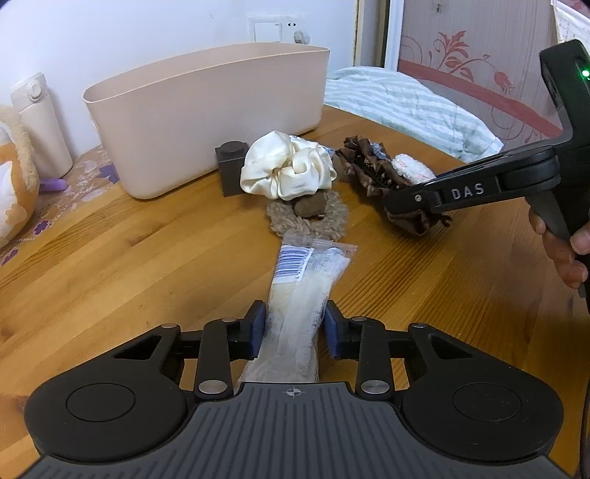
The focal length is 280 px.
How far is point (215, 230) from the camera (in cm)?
22.6
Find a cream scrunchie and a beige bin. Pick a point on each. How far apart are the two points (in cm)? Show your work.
Cream scrunchie: at (283, 167), depth ≈ 19.1 cm
Beige bin: at (162, 117), depth ≈ 19.9 cm
Difference in the image plane ≈ 11.7 cm
Depth difference = 19.9 - 19.1 = 0.8 cm
Straight-line distance = √(difference in the image plane² + depth difference²) = √(11.7² + 0.8²) = 11.7 cm
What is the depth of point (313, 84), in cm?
29.8
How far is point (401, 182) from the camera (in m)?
0.207
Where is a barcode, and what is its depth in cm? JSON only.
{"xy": [294, 258], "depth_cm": 17.0}
